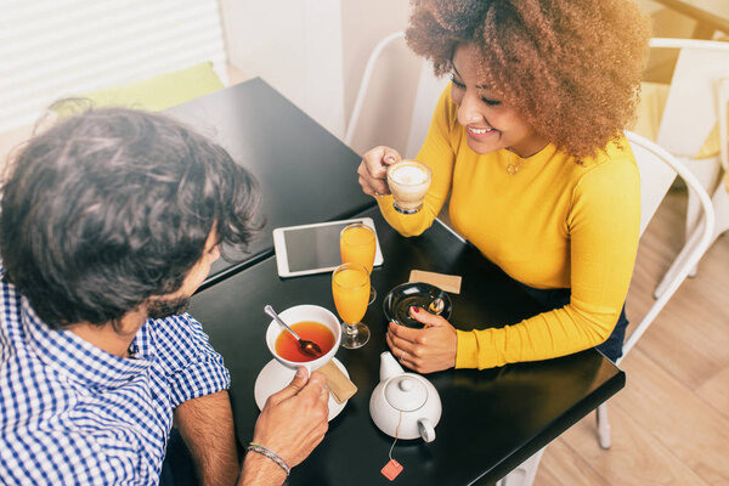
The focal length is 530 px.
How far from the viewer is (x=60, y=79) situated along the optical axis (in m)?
3.04

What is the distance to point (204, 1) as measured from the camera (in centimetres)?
327

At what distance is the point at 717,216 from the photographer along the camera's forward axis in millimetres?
1992

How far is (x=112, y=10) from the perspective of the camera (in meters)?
3.00

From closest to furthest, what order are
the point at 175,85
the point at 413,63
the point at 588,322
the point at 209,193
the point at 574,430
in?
the point at 209,193 → the point at 588,322 → the point at 574,430 → the point at 413,63 → the point at 175,85

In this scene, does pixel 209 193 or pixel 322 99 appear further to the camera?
pixel 322 99

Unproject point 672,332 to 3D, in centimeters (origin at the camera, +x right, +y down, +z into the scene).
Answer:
(123, 36, 212)

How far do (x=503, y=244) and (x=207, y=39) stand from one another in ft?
9.34

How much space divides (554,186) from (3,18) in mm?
2946

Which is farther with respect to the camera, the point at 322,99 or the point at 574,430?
the point at 322,99

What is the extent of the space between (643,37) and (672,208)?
186cm

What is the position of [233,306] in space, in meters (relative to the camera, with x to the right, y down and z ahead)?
(-0.28, 0.14, 1.15)

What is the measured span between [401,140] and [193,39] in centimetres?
167

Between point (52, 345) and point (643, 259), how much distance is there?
2.36 m

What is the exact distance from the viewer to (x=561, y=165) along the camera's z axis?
116cm

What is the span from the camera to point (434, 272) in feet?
3.98

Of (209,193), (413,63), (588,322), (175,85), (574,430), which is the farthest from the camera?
(175,85)

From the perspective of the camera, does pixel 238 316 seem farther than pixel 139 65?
No

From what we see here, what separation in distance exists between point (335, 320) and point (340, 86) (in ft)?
5.48

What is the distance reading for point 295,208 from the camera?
4.58 ft

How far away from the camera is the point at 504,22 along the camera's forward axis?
99 centimetres

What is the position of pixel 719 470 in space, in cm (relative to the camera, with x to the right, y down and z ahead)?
(116, 74, 173)

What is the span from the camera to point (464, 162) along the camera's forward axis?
4.43 ft
